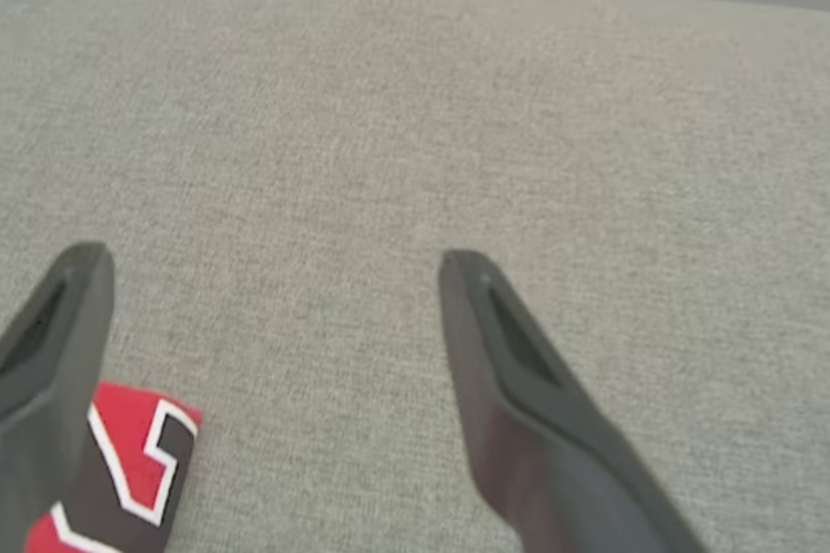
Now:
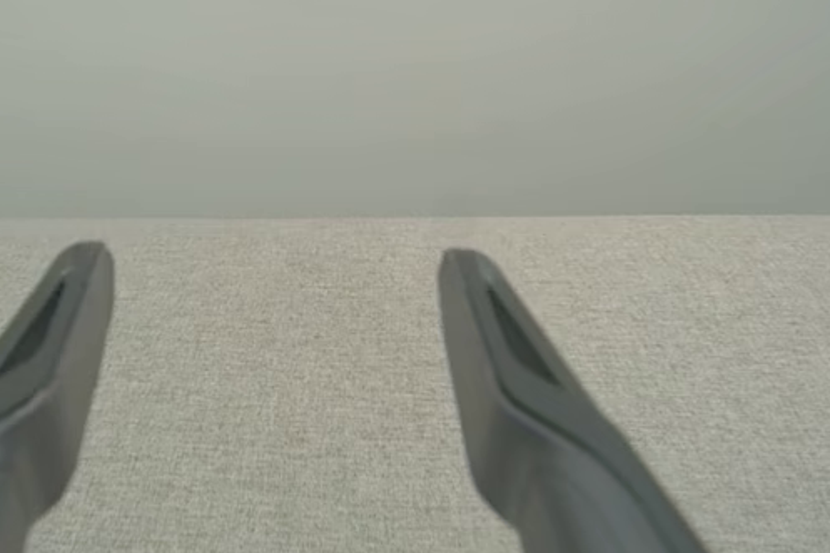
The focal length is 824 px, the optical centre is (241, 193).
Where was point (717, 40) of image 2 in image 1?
out of view
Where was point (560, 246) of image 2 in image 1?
[655, 23]
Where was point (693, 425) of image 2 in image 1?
[773, 214]
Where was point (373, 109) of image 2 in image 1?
out of view
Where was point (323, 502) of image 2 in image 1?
[377, 244]
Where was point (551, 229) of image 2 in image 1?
[648, 5]
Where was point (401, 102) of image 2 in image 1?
out of view
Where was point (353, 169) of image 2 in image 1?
out of view
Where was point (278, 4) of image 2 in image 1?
out of view
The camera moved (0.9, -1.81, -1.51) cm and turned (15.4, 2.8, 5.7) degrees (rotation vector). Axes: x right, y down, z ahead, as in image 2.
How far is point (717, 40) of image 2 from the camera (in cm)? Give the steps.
Match in image 1: out of view, so can't triangulate
Depth by eye ~ 56.9 cm
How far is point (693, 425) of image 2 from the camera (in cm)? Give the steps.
Match in image 1: (773, 214)
Lens distortion: small
With the camera's turn undone = (773, 214) rotated by (-15.4, -2.8, -5.7) degrees = (745, 386)
Disparity in x = 745 - 693 = 52 px
Pixels from centre = 745 - 241 = 504 px
Depth = (focal length * move right - pixels from centre * move ahead) / disparity = (824 * 0.9 - 504 * (-1.51)) / 52 = (741.6 - (-761.04)) / 52 = 1502.64 / 52 = 28.9 cm
